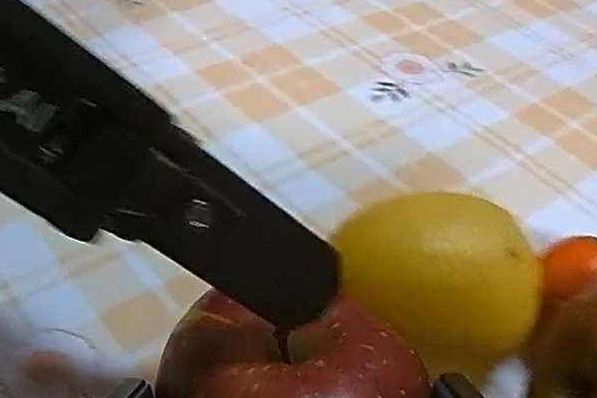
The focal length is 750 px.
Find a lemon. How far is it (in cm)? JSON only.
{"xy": [446, 268], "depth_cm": 18.8}
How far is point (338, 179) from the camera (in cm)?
29.1
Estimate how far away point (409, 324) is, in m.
0.189
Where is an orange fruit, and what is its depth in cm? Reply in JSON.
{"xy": [575, 264], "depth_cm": 21.3}
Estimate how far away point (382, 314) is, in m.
0.191
